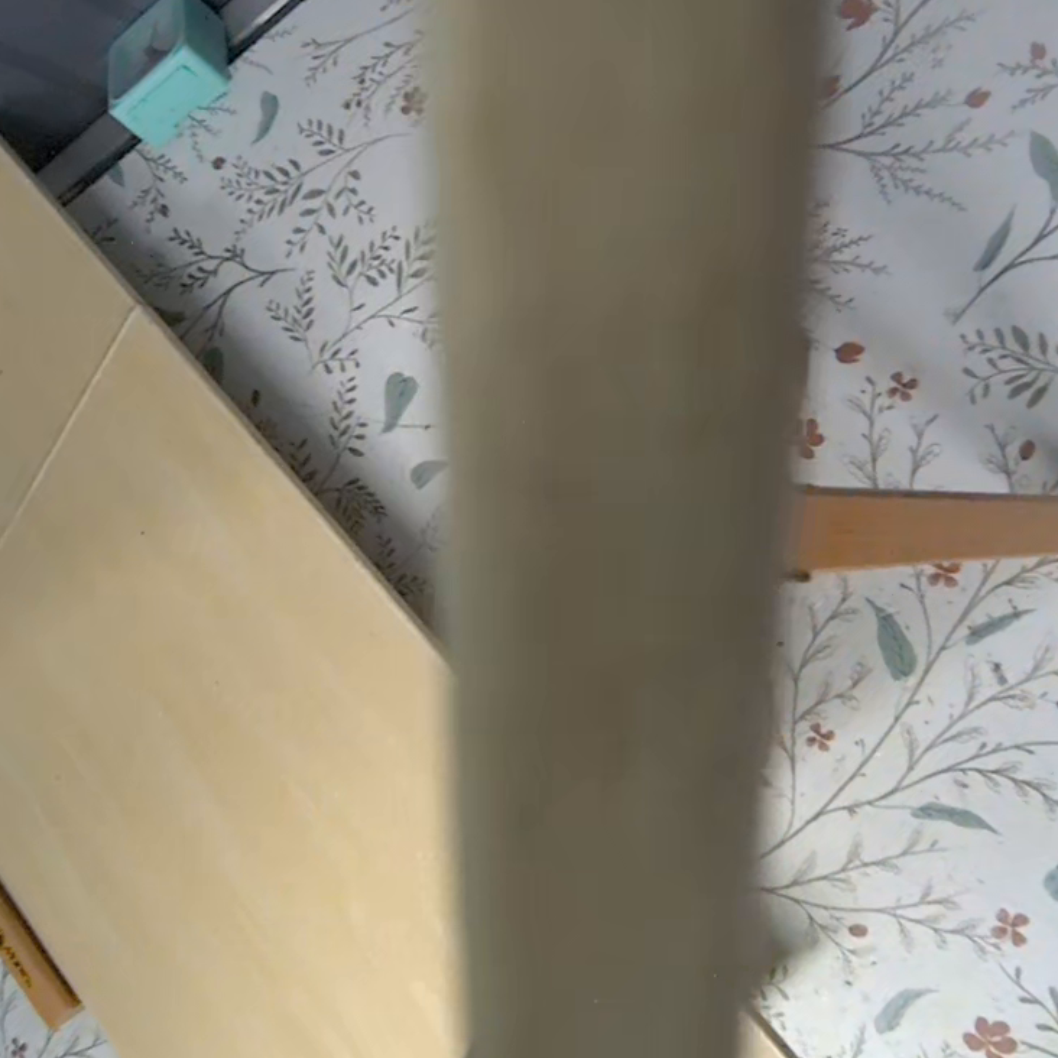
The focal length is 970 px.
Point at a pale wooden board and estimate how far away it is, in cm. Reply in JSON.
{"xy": [13, 307], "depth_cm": 52.3}
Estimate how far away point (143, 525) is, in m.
0.490
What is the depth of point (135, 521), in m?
0.492
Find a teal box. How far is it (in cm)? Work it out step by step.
Location: (168, 61)
Endpoints: (115, 116), (220, 17)
Size in the image = √((220 - 115)² + (116 - 17)²) = 144 px
Actual size ≈ 7.5 cm
Distance = focal length · actual size / size in the image = 970 · 7.5 / 144 = 50.5 cm
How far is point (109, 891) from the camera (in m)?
0.511
